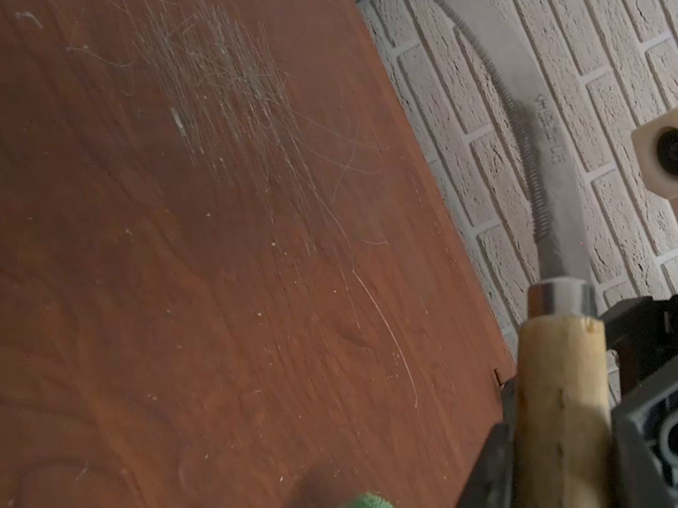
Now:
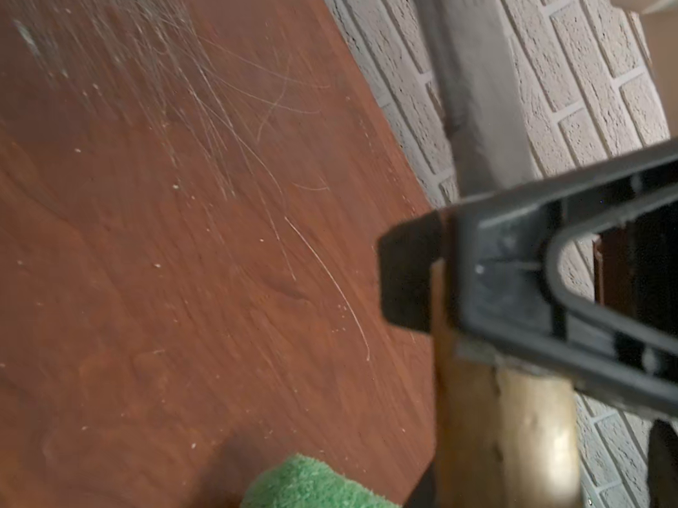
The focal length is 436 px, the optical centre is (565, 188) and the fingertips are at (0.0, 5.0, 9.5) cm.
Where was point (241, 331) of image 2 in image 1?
[318, 375]
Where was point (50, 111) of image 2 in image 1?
[191, 182]
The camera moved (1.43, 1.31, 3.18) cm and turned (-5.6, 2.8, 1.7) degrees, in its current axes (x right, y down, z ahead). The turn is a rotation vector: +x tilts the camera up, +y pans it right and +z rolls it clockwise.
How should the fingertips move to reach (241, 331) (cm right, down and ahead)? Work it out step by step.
In image 1: (318, 375)
Lens distortion: small
Corrected for the turn = (318, 375) rotated by (5.6, -2.8, -1.7) degrees = (304, 338)
Parallax in x = 304 − 241 = 63 px
Pixels from centre = 304 − 565 = -261 px
Depth = (focal length × move right − pixels from centre × move ahead) / parallax = (436 × 1.43 − (-261) × 3.18) / 63 = (623.48 − (-829.98)) / 63 = 1453.46 / 63 = 23.1 cm
Right of the camera ≈ -17.3 cm
Down from the camera ≈ 7.0 cm
From the fingertips = (right, down, depth) − fingertips = (-17.3, 7.0, 23.1) − (0.0, 5.0, 9.5) = (-17.3, 2.0, 13.6) cm
Would the fingertips close on that exact spot? no
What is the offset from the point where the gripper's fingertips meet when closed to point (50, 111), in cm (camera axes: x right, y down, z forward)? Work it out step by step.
In image 1: (191, 182)
Lens distortion: small
Corrected for the turn = (191, 182) rotated by (5.6, -2.8, -1.7) degrees = (150, 150)
Parallax in x = 150 − 50 = 100 px
Pixels from centre = 150 − 565 = -415 px
Depth = (focal length × move right − pixels from centre × move ahead) / parallax = (436 × 1.43 − (-415) × 3.18) / 100 = (623.48 − (-1319.7)) / 100 = 1943.18 / 100 = 19.4 cm
Right of the camera ≈ -23.0 cm
Down from the camera ≈ -3.3 cm
From the fingertips = (right, down, depth) − fingertips = (-23.0, -3.3, 19.4) − (0.0, 5.0, 9.5) = (-23.0, -8.3, 9.9) cm
Would the fingertips close on that exact spot? no
